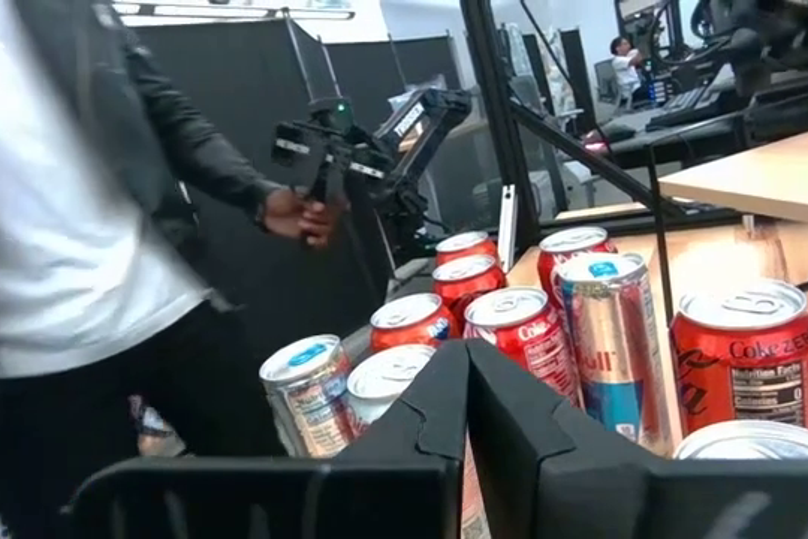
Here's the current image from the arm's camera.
[request] gripper has to go left to reach the red can at 747,334? True or false?
[reply] False.
[request] left shift needed to align gripper with the silver lid at 763,306? True or false?
[reply] False.
[request] What is the depth value of the red can at 747,334 (m)? A rough figure will do. Leave out the unit.
[reply] 0.22
[request] If the gripper moves 0.048 m in the direction it points, is it still short of the silver lid at 763,306, or not? True or false?
[reply] True.
